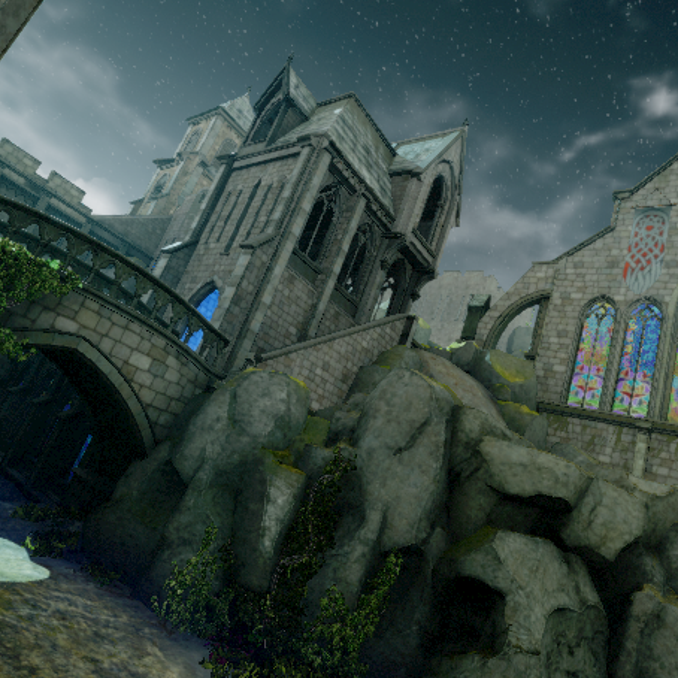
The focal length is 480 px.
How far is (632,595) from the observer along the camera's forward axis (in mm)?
11982

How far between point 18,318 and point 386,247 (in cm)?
1918

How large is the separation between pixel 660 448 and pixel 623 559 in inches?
496

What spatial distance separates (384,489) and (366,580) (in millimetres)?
2265

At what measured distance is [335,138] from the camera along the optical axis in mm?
23225

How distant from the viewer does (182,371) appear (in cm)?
1464

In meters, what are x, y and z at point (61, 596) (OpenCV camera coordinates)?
(-6.21, 5.75, 10.79)

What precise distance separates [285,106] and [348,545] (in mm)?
22763

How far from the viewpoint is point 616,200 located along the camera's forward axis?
97.9 feet

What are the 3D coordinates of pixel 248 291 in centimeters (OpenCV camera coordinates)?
(-378, -200, 1987)

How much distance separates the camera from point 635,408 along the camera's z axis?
45.7 metres

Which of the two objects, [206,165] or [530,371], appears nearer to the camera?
[530,371]

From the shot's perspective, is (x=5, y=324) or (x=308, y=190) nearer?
(x=5, y=324)

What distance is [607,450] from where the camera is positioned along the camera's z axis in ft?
78.9

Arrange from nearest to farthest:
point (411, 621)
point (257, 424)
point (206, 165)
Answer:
point (411, 621)
point (257, 424)
point (206, 165)

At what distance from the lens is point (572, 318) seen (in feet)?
92.0

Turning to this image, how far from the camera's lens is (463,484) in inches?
513

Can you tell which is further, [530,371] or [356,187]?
[530,371]

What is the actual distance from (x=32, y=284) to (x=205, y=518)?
721cm

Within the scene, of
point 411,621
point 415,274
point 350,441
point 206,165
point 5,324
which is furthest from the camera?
point 206,165

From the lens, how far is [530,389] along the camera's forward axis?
25.8 metres

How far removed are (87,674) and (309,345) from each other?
12.9 meters

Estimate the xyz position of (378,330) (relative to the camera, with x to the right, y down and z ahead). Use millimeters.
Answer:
(1894, -437, 23032)
